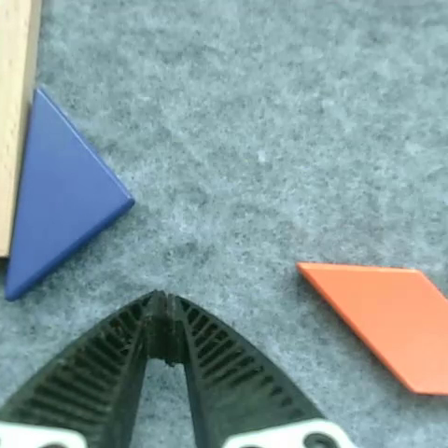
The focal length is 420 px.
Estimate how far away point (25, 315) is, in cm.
13.0
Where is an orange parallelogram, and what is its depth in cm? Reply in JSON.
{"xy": [398, 322], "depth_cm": 12.4}
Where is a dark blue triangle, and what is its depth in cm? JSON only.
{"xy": [53, 196], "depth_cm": 12.6}
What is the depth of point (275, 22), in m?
0.145
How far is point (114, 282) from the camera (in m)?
0.132
